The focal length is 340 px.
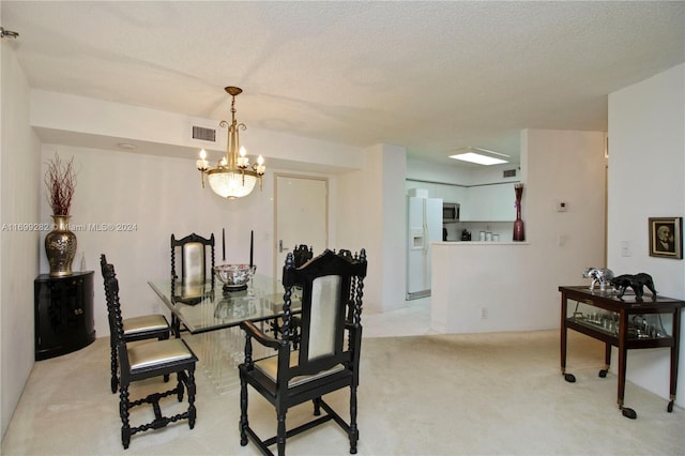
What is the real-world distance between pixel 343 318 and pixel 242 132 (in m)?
2.98

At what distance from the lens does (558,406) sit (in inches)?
95.1

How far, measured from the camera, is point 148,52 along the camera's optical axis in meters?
2.32

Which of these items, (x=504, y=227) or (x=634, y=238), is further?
(x=504, y=227)

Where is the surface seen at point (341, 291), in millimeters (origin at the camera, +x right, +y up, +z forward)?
(-3, -340, 1820)

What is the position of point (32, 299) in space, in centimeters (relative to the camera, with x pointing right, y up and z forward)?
(-274, -63, 301)

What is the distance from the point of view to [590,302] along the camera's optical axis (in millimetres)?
2592

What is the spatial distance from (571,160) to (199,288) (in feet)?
14.6

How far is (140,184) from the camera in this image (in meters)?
4.04

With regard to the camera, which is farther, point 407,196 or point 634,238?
point 407,196

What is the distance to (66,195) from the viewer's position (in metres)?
3.51

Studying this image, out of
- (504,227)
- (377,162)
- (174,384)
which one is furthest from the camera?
(504,227)

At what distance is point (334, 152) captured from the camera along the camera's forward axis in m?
4.89

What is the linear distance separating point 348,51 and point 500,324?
11.5 ft

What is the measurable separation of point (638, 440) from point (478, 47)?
263 centimetres

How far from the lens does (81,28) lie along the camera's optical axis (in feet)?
6.71

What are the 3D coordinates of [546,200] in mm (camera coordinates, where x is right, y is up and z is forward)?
(2454, 329, 4102)

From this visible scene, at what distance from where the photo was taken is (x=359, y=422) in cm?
221

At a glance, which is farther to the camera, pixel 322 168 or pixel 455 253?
pixel 322 168

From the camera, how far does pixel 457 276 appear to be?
13.3ft

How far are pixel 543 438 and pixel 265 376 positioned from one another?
1.70 meters

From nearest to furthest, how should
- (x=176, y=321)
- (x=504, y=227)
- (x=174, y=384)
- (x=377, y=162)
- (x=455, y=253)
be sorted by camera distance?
(x=174, y=384)
(x=176, y=321)
(x=455, y=253)
(x=377, y=162)
(x=504, y=227)

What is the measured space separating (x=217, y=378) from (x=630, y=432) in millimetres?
2913
